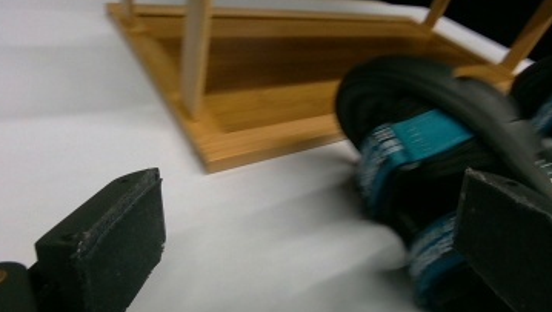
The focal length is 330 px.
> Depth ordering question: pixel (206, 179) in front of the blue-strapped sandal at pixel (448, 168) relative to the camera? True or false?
false
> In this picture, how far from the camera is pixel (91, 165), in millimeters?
173 mm
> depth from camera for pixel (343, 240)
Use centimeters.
17.2 cm
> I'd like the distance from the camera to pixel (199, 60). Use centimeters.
18.2 cm
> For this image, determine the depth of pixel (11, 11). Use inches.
10.9 in
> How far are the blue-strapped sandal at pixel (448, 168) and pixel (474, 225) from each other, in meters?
0.057 m
